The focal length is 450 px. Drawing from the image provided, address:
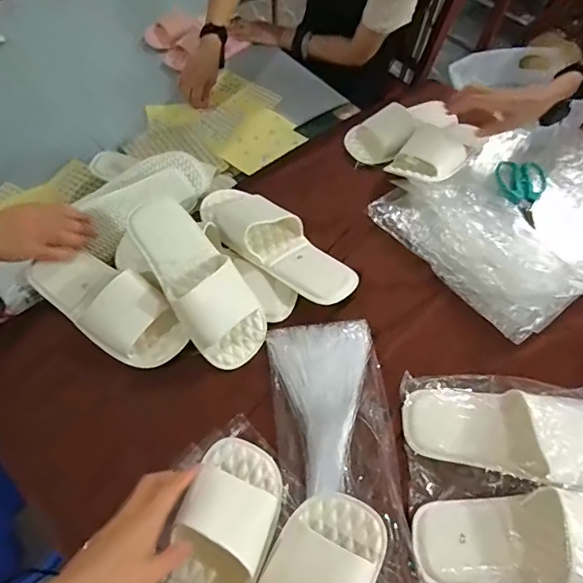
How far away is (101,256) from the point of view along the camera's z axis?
0.69 m

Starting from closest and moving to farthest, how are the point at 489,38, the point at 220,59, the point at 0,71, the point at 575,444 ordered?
the point at 575,444 < the point at 220,59 < the point at 0,71 < the point at 489,38

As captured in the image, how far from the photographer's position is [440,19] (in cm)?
129.4

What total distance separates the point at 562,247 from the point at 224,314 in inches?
21.24

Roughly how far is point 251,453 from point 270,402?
0.234ft

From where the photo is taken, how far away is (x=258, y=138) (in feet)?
3.19

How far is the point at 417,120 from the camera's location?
0.79 m

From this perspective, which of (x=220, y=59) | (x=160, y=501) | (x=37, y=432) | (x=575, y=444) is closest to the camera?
(x=160, y=501)

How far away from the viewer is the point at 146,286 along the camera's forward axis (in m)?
0.59

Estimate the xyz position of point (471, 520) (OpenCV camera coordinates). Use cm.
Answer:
(20.4, 25.9, 51.2)

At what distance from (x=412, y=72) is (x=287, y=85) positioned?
0.60 meters

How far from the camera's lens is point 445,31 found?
130.7 centimetres

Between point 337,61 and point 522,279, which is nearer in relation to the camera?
point 522,279

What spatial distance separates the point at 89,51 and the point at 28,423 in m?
1.16

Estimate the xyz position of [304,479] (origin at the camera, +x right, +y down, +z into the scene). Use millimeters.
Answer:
(15, 221, 532)

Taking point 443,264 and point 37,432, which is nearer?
point 37,432

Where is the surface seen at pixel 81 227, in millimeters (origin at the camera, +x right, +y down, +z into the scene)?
(-301, -91, 647)

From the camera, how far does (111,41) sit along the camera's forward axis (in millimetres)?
1369

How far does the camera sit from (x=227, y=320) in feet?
1.92

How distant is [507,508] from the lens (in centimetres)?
51.2

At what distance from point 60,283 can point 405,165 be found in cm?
56.6

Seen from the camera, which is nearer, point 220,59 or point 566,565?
point 566,565
